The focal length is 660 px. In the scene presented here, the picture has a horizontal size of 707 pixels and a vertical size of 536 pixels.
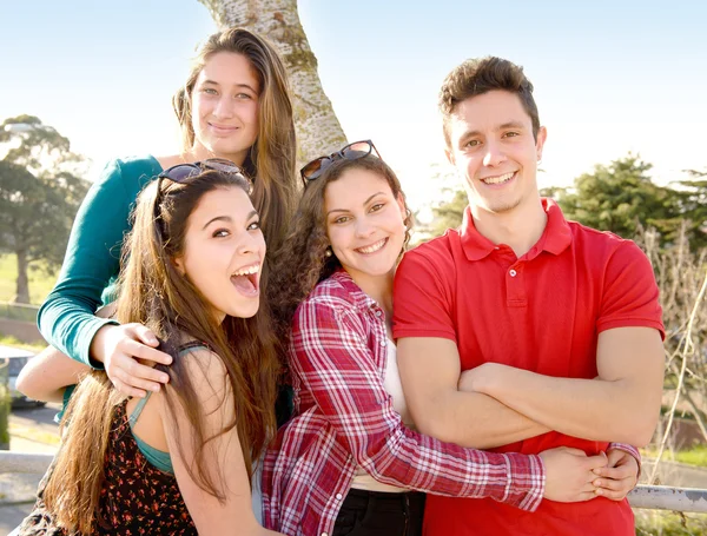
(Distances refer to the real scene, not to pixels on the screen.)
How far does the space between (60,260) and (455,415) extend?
123 ft

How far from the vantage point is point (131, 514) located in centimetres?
209

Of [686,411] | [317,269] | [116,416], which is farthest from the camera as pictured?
[686,411]

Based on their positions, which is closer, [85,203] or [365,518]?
[365,518]

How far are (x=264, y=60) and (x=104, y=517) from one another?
202 centimetres

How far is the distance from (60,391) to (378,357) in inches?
55.7

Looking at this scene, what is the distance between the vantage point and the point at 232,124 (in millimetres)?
3010

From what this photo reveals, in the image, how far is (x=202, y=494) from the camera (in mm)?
1964

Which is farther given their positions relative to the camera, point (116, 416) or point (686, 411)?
point (686, 411)

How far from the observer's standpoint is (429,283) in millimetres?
2469

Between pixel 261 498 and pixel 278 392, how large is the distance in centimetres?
42

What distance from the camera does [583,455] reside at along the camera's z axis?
224 cm

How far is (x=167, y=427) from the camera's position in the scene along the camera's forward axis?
1948 mm

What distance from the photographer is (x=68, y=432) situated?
7.47 feet

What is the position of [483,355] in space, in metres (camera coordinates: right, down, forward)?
(0.47, 0.32, 2.42)

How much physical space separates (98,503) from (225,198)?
42.2 inches

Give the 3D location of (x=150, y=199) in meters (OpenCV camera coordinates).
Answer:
(-0.72, -0.24, 2.34)

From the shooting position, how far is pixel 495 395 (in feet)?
7.35

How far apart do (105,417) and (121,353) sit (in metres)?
0.24

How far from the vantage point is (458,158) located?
272 cm

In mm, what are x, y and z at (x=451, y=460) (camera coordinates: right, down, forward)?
(318, 620, 2145)

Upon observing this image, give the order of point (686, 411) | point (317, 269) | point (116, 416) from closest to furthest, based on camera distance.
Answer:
point (116, 416) < point (317, 269) < point (686, 411)

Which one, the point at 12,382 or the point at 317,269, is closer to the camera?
the point at 317,269
